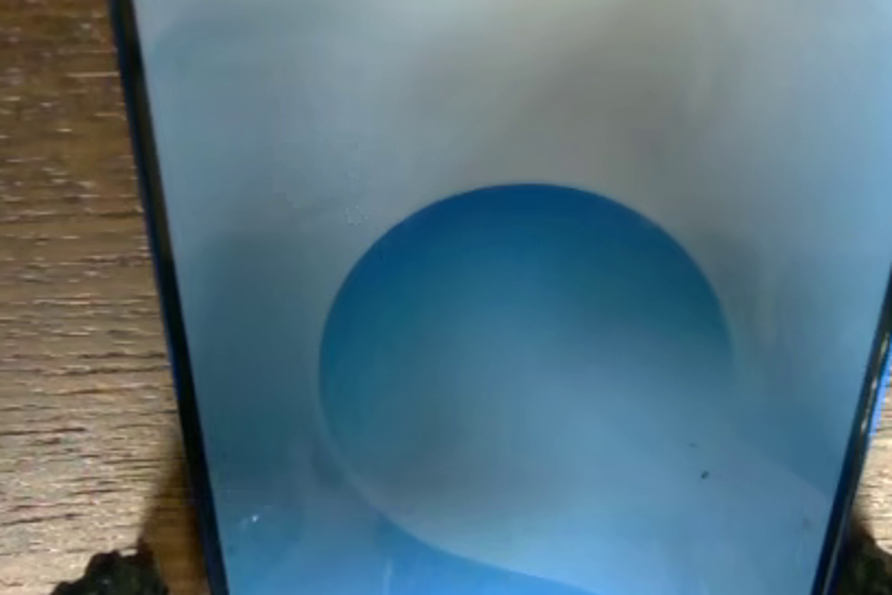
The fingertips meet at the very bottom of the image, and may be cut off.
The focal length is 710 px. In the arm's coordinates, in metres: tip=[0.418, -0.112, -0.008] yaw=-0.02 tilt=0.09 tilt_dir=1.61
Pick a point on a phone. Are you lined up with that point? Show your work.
Phone: at (541, 167)
Where the gripper would land: (503, 591)
Gap right in the image ≈ 0.004 m
Gap up in the image ≈ 0.056 m
Image right, in the arm's axes = (cos(yaw), sin(yaw)) = (cos(-0.02), sin(-0.02)) = (1.000, -0.020)
Image up, in the arm's axes = (-sin(yaw), cos(yaw)) = (0.020, 1.000)
Move = gap right * image right + gap up * image up = 0.004 * (1.000, -0.020) + 0.056 * (0.020, 1.000) = (0.005, 0.056) m
Goal = tip + move = (0.418, -0.112) + (0.005, 0.056) = (0.423, -0.056) m
Length of the move = sqrt(0.005^2 + 0.056^2) = 0.056 m
Lined up (within 0.02 m)? 0.056 >= 0.02, so no
